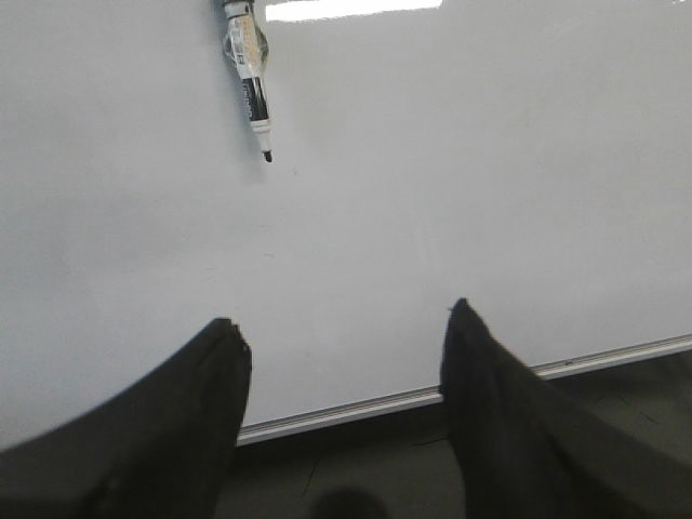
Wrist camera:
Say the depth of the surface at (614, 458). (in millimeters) Somewhere near 68 mm.
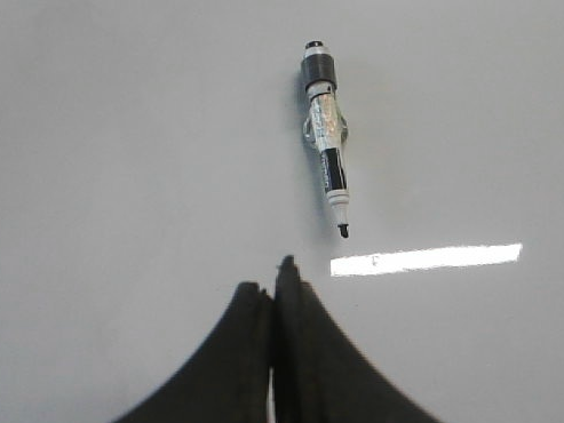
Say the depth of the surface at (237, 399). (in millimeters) Somewhere near 76 mm.
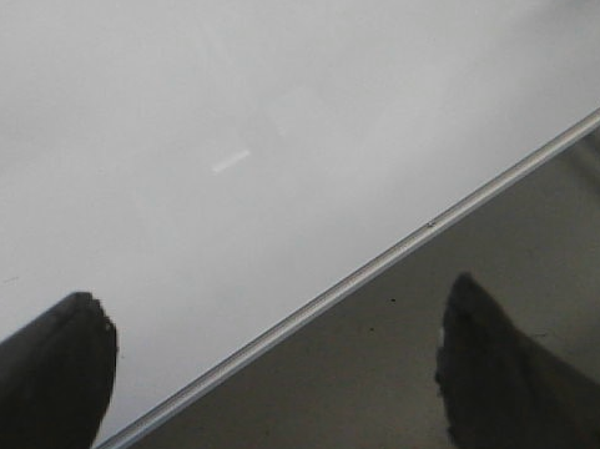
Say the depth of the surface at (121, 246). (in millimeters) Somewhere near 364 mm.
